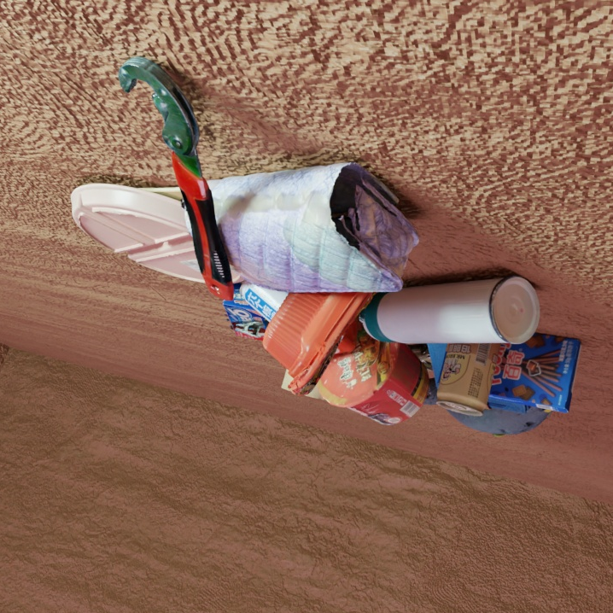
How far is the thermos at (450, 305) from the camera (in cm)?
85.4
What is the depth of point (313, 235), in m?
0.664
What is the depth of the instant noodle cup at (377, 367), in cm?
109.7
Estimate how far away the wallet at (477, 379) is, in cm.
103.3
